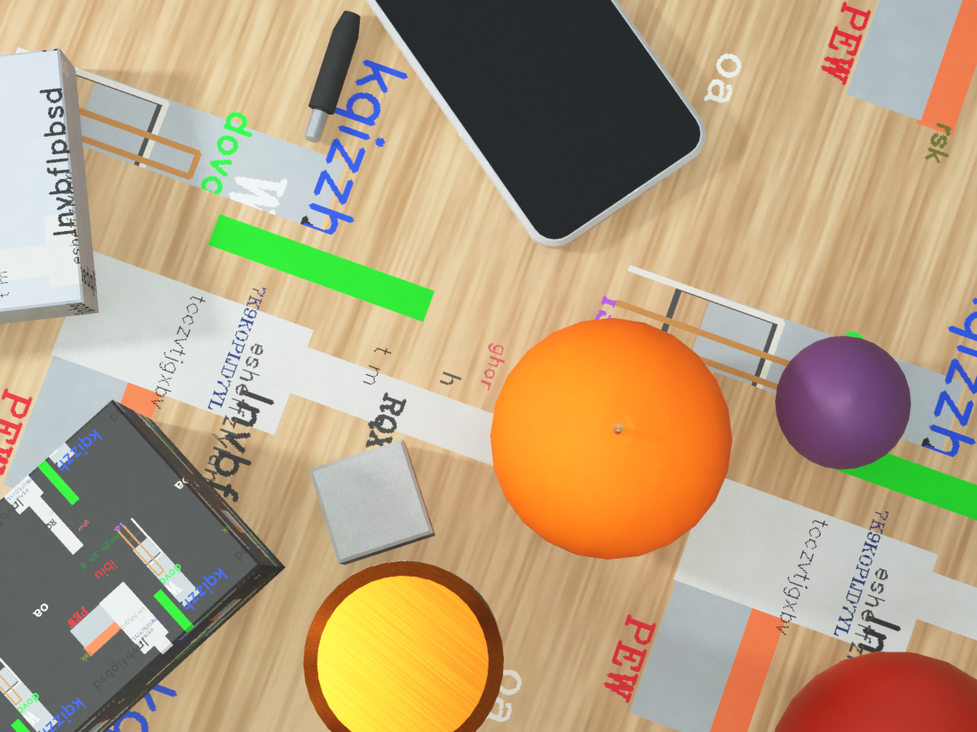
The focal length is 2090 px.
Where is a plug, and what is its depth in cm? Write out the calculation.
Position in the image: (332, 73)
Edge pixels: (311, 140), (352, 12)
Span in the image = sqrt((352 - 311)**2 + (140 - 12)**2) = 134 px
Actual span ~ 4.5 cm
Distance = focal length * actual span / span in the image = 2090 * 4.5 / 134 = 70.2 cm
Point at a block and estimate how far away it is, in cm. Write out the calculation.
Position in the image: (372, 502)
Edge pixels: (356, 454), (387, 550)
Span in the image = sqrt((387 - 356)**2 + (550 - 454)**2) = 101 px
Actual span ~ 3.1 cm
Distance = focal length * actual span / span in the image = 2090 * 3.1 / 101 = 64.1 cm
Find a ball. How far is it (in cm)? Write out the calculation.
Position in the image: (843, 403)
Edge pixels: (795, 355), (890, 450)
Span in the image = sqrt((890 - 795)**2 + (450 - 355)**2) = 134 px
Actual span ~ 4.2 cm
Distance = focal length * actual span / span in the image = 2090 * 4.2 / 134 = 65.5 cm
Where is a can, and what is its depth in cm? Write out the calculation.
Position in the image: (404, 652)
Edge pixels: (304, 646), (501, 646)
Span in the image = 501 - 304 = 197 px
Actual span ~ 5.2 cm
Distance = focal length * actual span / span in the image = 2090 * 5.2 / 197 = 55.2 cm
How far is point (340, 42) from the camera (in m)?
0.695
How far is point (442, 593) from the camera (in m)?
0.551
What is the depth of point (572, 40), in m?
0.696
